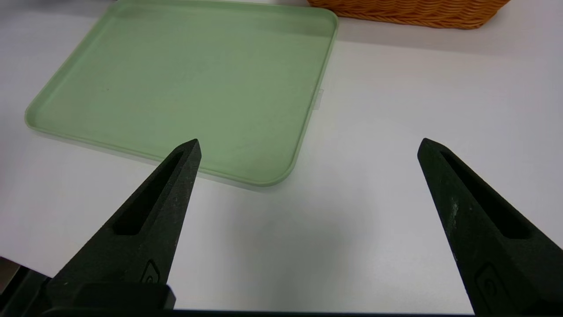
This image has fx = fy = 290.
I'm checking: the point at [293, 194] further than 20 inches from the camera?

No.

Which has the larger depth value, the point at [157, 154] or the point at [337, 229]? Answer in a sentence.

It's the point at [157, 154].

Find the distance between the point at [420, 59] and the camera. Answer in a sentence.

The camera is 13.4 inches from the point at [420, 59].

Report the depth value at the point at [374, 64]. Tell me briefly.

Looks like 13.7 inches.

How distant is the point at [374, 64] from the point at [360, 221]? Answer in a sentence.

It's about 7.7 inches.

